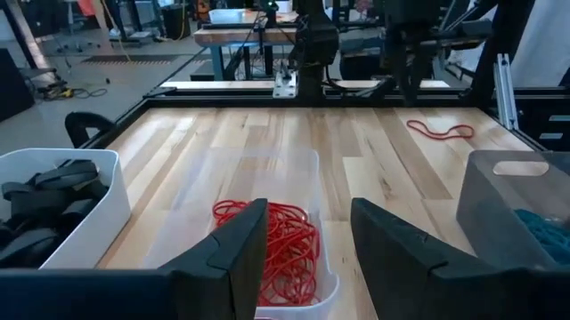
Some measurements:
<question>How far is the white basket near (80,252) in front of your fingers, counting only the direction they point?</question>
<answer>12.7 cm</answer>
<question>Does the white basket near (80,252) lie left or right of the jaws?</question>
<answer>left</answer>
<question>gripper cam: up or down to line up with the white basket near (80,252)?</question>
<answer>down</answer>
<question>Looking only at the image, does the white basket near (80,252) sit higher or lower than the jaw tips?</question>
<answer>lower</answer>
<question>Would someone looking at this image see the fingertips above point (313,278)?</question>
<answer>yes</answer>
